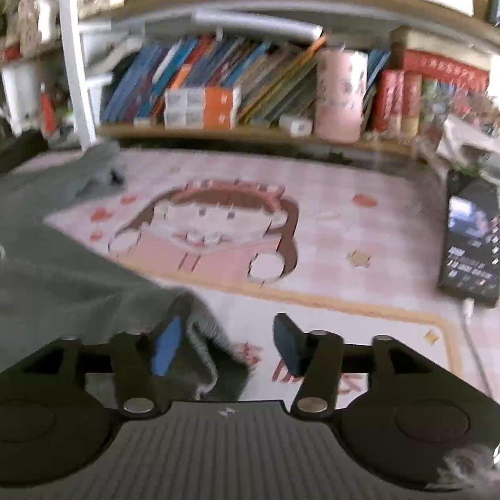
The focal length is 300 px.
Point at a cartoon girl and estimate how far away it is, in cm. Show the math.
Location: (211, 229)
Opposite edges: (123, 227), (294, 233)
Span in the image = sqrt((294 - 123)**2 + (233 - 227)**2) = 171 px
Real span ~ 20.7 cm
Distance = focal length * real span / span in the image = 300 * 20.7 / 171 = 36.3 cm
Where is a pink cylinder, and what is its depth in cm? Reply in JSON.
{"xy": [341, 70], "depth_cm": 39.9}
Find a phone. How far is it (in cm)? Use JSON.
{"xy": [470, 259], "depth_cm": 22.5}
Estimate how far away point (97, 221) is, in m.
0.37
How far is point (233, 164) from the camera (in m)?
0.50
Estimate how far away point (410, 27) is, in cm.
35.6
